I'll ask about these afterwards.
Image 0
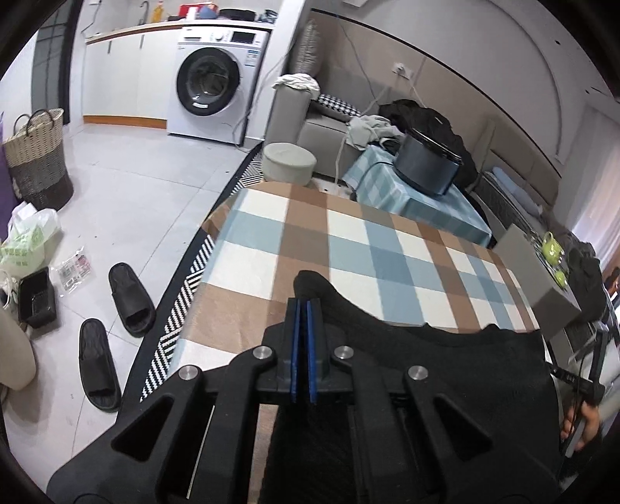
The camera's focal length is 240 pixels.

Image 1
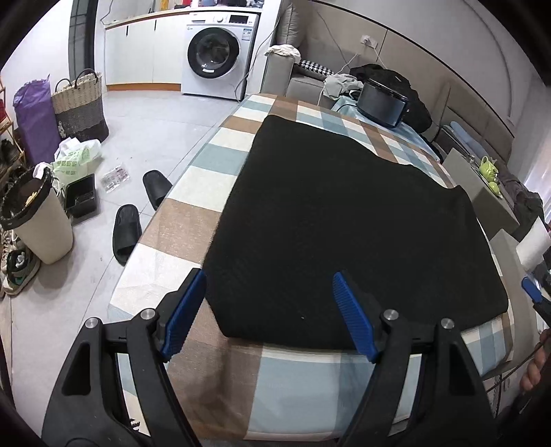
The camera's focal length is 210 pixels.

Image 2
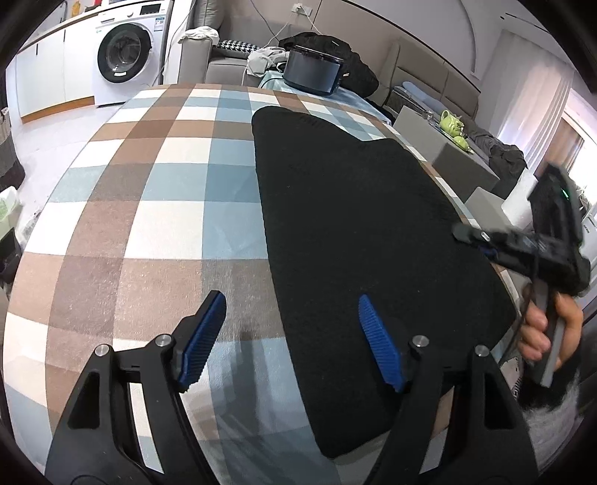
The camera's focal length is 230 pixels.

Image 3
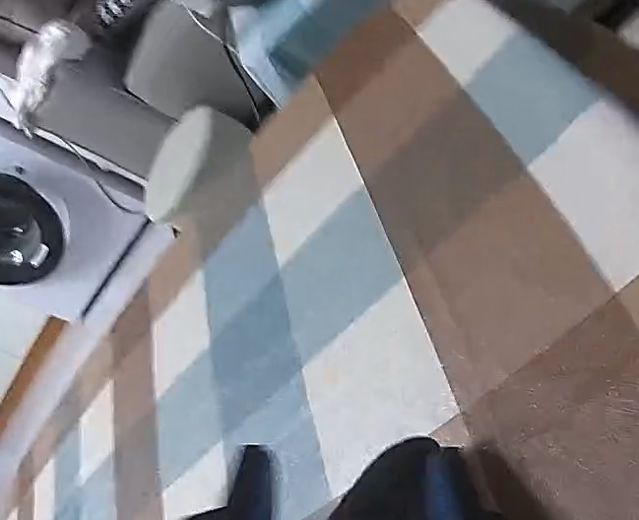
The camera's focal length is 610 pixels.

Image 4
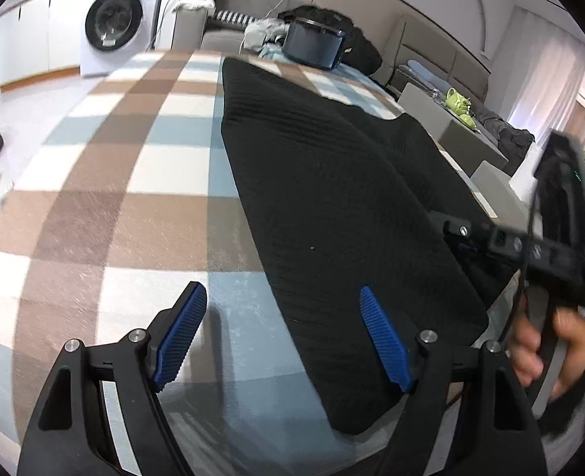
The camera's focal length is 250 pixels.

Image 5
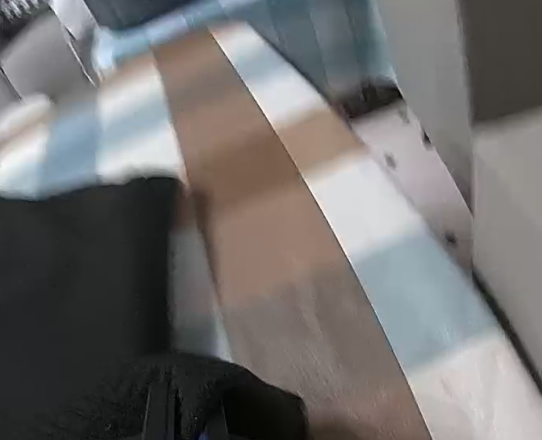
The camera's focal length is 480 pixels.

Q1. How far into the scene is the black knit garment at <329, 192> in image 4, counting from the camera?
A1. 0.22 m

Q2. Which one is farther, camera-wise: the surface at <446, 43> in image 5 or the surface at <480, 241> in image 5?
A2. The surface at <446, 43> in image 5

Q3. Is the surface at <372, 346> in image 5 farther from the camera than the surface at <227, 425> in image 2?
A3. Yes

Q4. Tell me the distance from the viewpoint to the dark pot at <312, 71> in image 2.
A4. 1.03 m

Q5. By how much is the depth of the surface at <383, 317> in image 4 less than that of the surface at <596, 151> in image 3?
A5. 0.10 m

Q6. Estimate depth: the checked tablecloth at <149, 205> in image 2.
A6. 0.21 m

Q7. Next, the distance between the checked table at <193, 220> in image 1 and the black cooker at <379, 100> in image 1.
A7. 1.35 m

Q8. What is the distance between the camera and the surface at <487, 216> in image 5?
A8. 0.19 m

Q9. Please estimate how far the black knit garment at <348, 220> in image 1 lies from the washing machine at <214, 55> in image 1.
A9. 2.35 m

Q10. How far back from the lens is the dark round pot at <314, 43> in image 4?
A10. 0.99 m

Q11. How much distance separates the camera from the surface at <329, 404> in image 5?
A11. 0.19 m

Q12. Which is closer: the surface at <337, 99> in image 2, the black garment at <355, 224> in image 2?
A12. The black garment at <355, 224> in image 2

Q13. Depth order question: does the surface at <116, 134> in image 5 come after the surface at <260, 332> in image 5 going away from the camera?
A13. Yes

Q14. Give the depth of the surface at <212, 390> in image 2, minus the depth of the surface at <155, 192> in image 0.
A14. -1.08 m

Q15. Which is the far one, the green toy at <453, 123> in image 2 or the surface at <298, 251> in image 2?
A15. The green toy at <453, 123> in image 2

